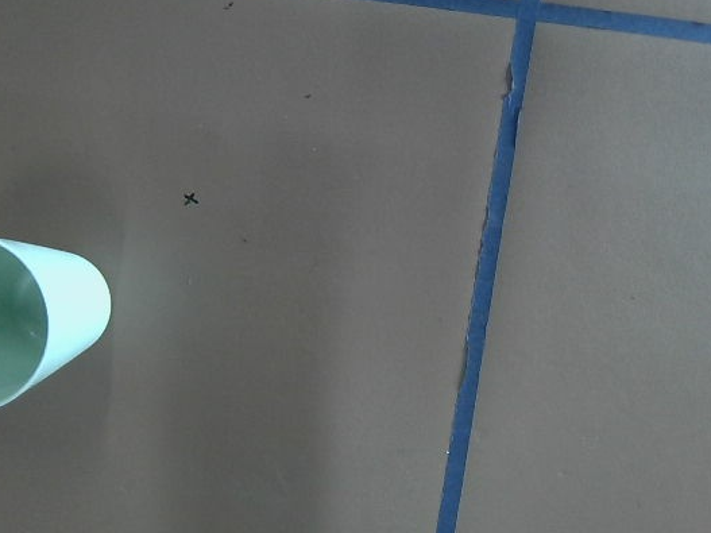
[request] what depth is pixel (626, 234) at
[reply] approximately 33 cm
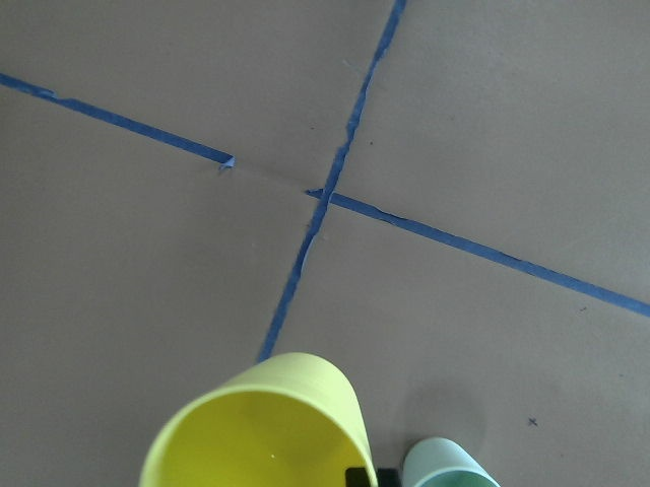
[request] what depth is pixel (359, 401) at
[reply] approximately 41 cm
